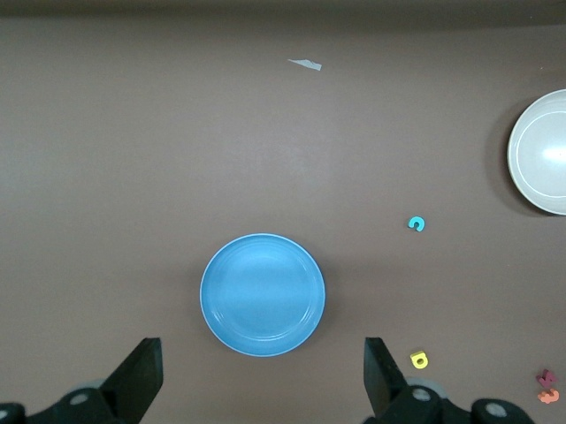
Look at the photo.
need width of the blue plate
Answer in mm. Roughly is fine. 198 millimeters.
